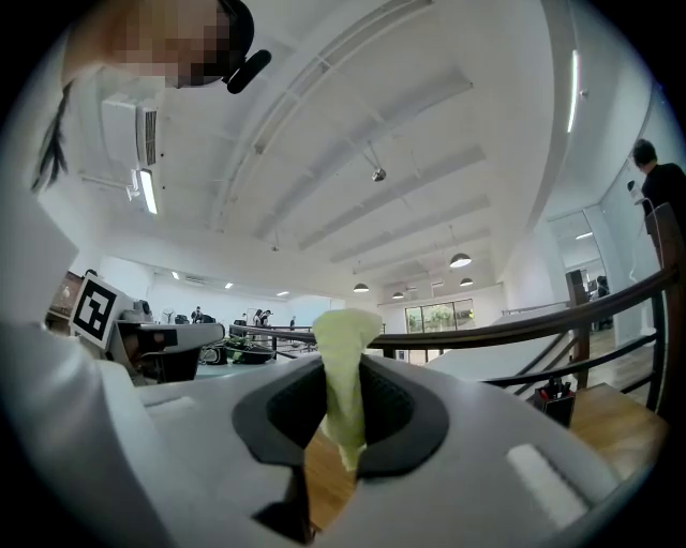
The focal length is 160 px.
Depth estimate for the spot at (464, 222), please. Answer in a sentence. The camera sees the spot at (464, 222) at a depth of 159.9 in.
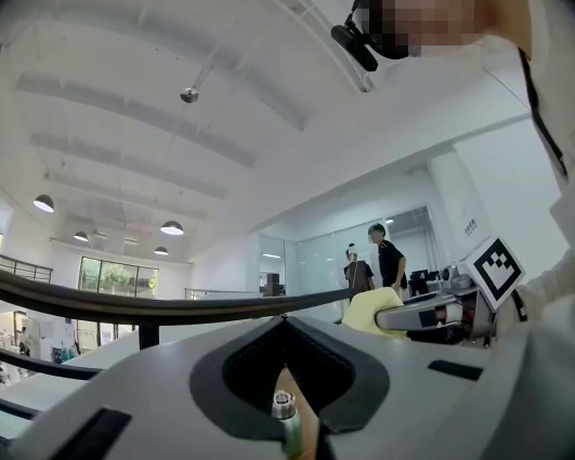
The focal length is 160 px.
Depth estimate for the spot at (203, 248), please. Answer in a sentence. The camera sees the spot at (203, 248) at a depth of 211.8 in.
